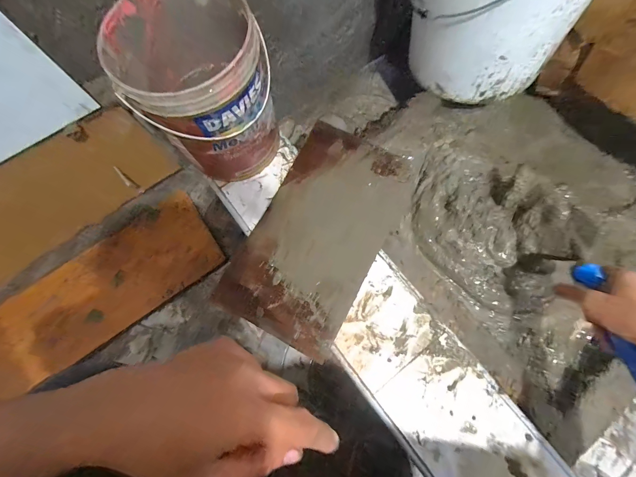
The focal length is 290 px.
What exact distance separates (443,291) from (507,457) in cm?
22.7

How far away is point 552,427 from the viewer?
42.0cm

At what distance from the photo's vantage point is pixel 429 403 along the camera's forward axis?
40.7 centimetres

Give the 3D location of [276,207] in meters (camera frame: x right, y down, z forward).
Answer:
(-0.069, -0.052, 0.486)

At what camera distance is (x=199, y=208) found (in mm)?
675

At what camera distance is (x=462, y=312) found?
0.47 m

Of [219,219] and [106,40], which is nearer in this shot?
[106,40]

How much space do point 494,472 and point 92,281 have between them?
0.84 m

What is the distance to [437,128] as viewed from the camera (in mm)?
600

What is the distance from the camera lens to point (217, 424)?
0.18 metres

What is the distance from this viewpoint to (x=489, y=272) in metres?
0.49

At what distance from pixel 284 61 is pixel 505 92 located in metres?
0.42

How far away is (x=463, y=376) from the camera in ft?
1.35

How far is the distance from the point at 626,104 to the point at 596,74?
0.07 m

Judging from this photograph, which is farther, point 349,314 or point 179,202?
point 179,202

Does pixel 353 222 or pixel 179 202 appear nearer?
pixel 353 222

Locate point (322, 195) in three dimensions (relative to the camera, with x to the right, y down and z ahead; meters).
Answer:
(0.008, -0.072, 0.487)

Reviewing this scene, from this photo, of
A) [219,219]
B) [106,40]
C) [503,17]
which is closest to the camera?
[106,40]

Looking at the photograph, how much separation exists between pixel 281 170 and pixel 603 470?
771 millimetres

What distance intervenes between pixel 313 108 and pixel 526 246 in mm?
552

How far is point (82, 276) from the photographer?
67.3cm

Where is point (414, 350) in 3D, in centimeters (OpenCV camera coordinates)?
(14.0, 16.3, 42.4)

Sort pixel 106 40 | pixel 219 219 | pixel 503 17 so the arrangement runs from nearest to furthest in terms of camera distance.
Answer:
pixel 106 40, pixel 503 17, pixel 219 219
